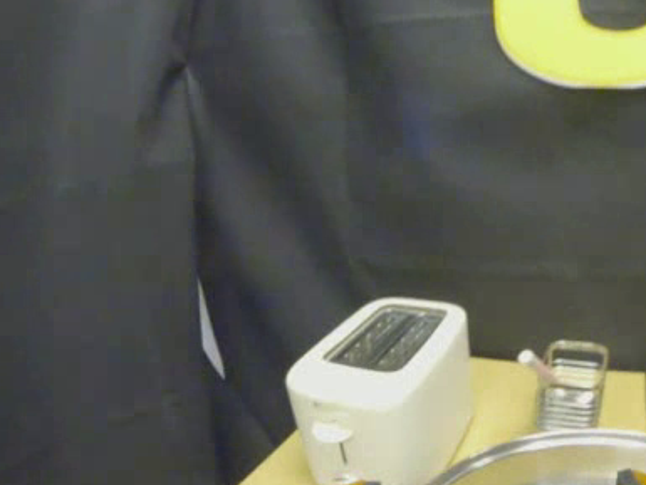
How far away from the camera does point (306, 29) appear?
0.837 meters

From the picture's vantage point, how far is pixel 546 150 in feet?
2.275

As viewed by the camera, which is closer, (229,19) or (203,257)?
(229,19)

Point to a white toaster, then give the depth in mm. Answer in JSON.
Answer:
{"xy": [380, 388], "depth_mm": 465}

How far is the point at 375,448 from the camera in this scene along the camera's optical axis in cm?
45.9

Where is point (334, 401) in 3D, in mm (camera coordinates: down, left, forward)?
(160, -3, 464)

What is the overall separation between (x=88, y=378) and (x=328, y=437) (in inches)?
21.03

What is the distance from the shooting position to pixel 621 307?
0.698 meters

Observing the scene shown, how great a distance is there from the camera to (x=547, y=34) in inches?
25.24

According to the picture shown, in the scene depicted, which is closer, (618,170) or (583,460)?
(583,460)

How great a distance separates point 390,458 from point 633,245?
489 mm

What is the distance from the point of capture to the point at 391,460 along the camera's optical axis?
46.3 centimetres

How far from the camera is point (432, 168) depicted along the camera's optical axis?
78.7 cm

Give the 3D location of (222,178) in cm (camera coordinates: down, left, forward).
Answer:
(-12.7, 18.9, 96.8)

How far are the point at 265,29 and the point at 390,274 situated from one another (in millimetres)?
525

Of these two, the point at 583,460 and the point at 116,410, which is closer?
the point at 583,460

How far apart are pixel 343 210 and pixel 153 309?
0.392 m

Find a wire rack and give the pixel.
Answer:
(576, 381)

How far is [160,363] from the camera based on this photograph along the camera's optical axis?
3.043 ft
